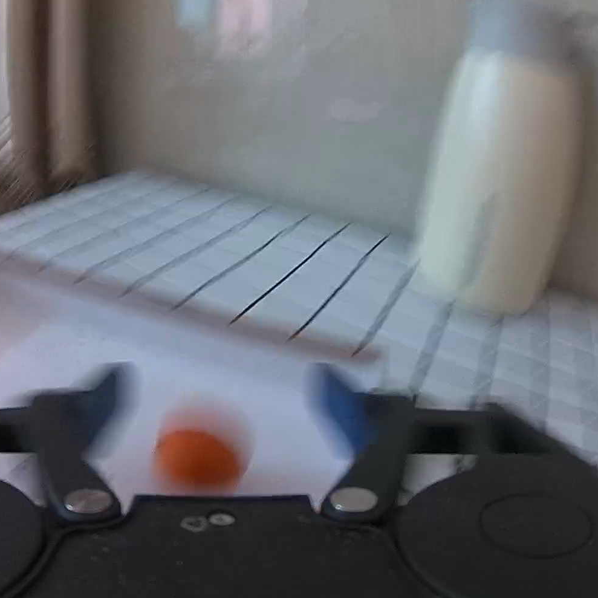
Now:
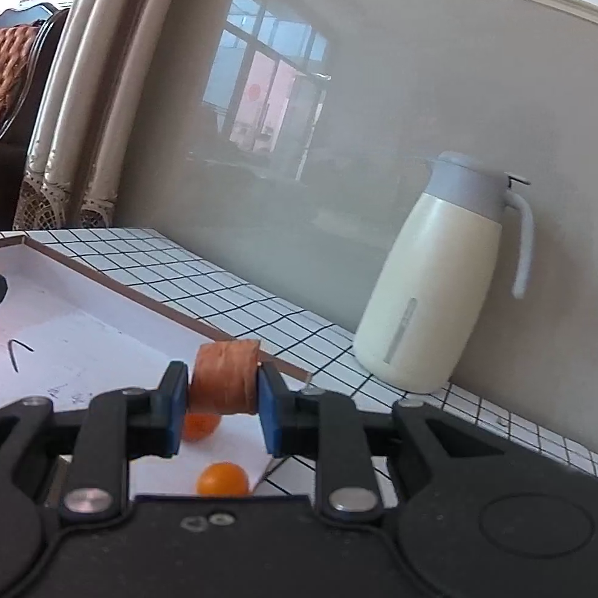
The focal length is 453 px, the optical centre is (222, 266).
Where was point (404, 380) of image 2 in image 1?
[495, 301]
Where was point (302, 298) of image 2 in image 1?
[340, 207]
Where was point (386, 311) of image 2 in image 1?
[452, 218]
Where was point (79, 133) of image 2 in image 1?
[30, 89]
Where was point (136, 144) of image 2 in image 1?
[100, 79]
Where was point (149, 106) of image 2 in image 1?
[102, 33]
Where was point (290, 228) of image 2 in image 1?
[303, 129]
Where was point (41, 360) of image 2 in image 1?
out of view
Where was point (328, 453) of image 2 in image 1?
on the gripper
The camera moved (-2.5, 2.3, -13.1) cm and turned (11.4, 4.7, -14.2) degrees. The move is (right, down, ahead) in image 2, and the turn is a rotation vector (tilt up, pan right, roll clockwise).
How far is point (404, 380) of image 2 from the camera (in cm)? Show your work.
In image 1: (495, 301)
Lens distortion: too large to triangulate
Depth by eye: about 46.6 cm
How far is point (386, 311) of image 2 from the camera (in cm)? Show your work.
In image 1: (452, 218)
Lens distortion: too large to triangulate
Depth by eye: about 48.0 cm
